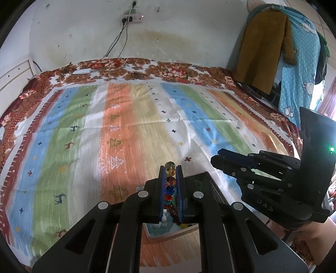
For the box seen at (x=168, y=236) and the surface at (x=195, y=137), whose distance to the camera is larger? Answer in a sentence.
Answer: Of the box seen at (x=168, y=236) and the surface at (x=195, y=137), the more distant from the viewpoint is the surface at (x=195, y=137).
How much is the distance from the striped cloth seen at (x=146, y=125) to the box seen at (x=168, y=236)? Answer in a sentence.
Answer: The real-world distance between the striped cloth seen at (x=146, y=125) and the box seen at (x=168, y=236) is approximately 33.8cm.
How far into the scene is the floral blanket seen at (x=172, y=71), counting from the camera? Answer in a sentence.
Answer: The camera sees the floral blanket seen at (x=172, y=71) at a depth of 92.5cm.
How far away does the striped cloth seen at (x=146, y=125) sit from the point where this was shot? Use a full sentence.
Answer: The camera's distance to the striped cloth seen at (x=146, y=125) comes out to 41.9cm.
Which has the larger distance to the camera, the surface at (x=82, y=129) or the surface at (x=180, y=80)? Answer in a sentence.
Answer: Of the surface at (x=82, y=129) and the surface at (x=180, y=80), the camera is farther from the surface at (x=180, y=80).
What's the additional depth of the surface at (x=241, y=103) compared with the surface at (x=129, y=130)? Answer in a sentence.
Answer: From the viewpoint, the surface at (x=241, y=103) is farther than the surface at (x=129, y=130) by approximately 46.2cm.
